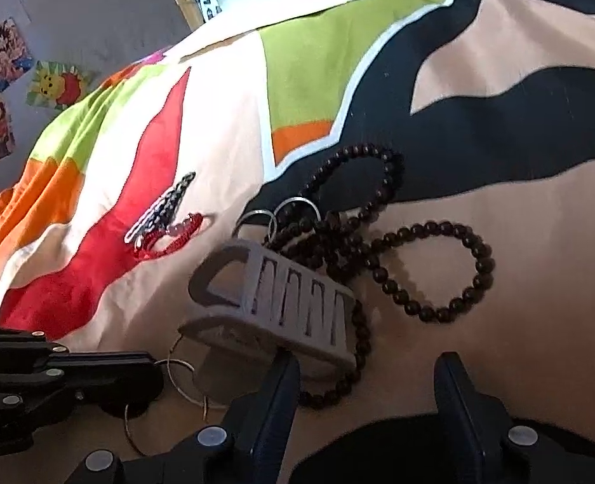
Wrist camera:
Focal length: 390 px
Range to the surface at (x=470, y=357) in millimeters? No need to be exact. 111
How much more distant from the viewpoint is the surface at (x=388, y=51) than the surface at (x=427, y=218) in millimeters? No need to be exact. 39
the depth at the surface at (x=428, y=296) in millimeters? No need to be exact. 133
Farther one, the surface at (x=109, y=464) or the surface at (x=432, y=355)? surface at (x=432, y=355)
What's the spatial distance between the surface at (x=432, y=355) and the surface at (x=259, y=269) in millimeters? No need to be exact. 64
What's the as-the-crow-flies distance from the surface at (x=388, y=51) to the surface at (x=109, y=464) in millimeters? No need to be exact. 210
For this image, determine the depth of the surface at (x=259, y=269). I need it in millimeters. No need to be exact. 123
